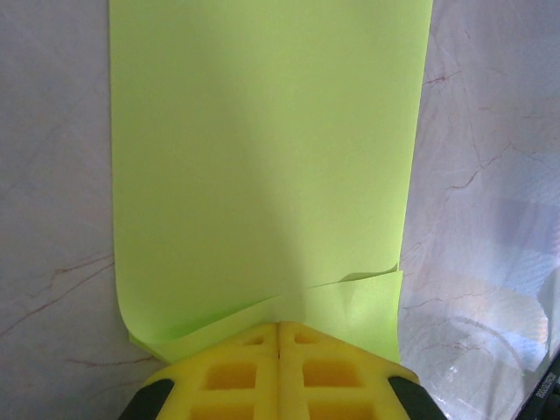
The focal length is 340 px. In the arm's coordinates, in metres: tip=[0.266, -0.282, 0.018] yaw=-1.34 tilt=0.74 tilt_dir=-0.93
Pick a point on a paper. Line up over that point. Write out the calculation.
Paper: at (265, 115)
Where the gripper would land: (272, 337)
Error right in the image ≈ -0.004 m
Error up in the image ≈ 0.059 m
Image right, in the arm's axes = (cos(yaw), sin(yaw)) = (cos(-1.34), sin(-1.34)) = (0.229, -0.973)
Image up, in the arm's axes = (-sin(yaw), cos(yaw)) = (0.973, 0.229)
Move = error right · image right + error up · image up = -0.004 · (0.229, -0.973) + 0.059 · (0.973, 0.229) = (0.056, 0.017) m
Goal = tip + move = (0.266, -0.282) + (0.056, 0.017) = (0.322, -0.265) m
Distance to move = √(0.056² + 0.017²) = 0.059 m
Lined up already (within 0.02 m)? 0.059 ≥ 0.02, so no
